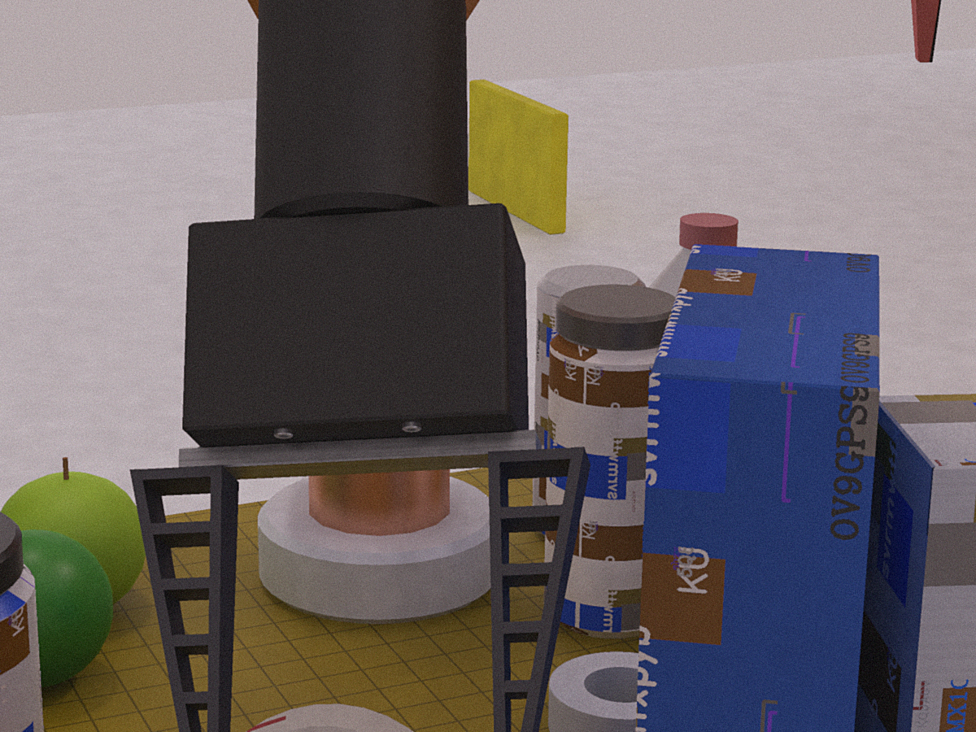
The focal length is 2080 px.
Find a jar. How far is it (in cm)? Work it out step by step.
Location: (614, 439)
Edges: (578, 633), (616, 285)
Apparent size = sqrt((616 - 578)**2 + (633 - 285)**2) = 350 px
Actual size ~ 15.7 cm
Distance from the camera = focal length * actual size / apparent size = 2080 * 15.7 / 350 = 93.3 cm
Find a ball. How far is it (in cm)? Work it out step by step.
Location: (67, 603)
Edges: (62, 534), (80, 670)
Apparent size = sqrt((80 - 62)**2 + (670 - 534)**2) = 137 px
Actual size ~ 5.7 cm
Distance from the camera = focal length * actual size / apparent size = 2080 * 5.7 / 137 = 86.5 cm
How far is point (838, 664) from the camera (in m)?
0.622
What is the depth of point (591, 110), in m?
5.483
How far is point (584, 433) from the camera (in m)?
0.903
